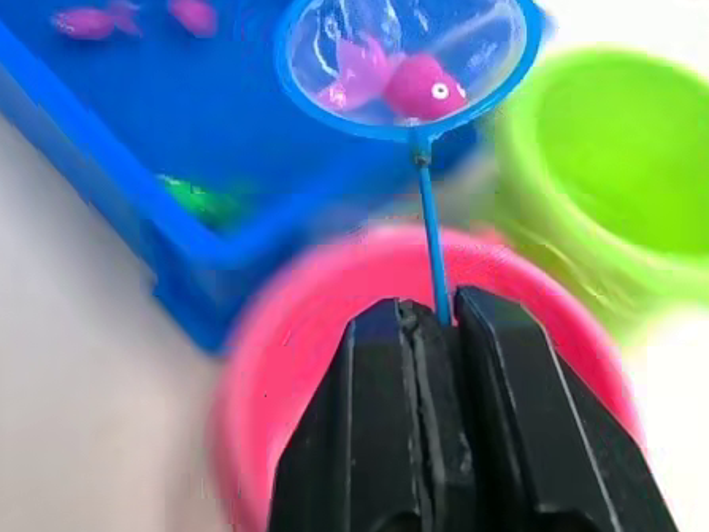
How much distance separates the camera from pixel <460, 86>? A rough figure will do.

~17 cm

hey which is further back, pixel <398, 413> or pixel <421, 146>

Pixel <421, 146>

Please determine how far apart pixel <297, 5> and pixel <57, 470> are. A rough figure will do.

~18 cm

Tell which is farther away: pixel <297, 5> or pixel <568, 386>.

Pixel <297, 5>

What's farther from the viewpoint: pixel <57, 470> or pixel <595, 348>?

Pixel <57, 470>

